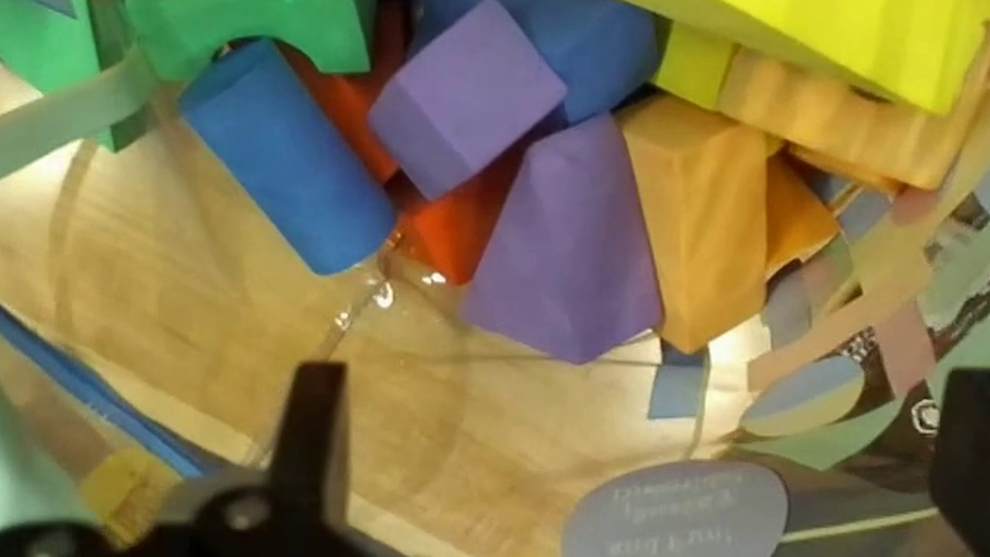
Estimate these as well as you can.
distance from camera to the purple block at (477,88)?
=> approximately 310 millimetres
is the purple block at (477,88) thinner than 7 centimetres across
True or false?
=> true
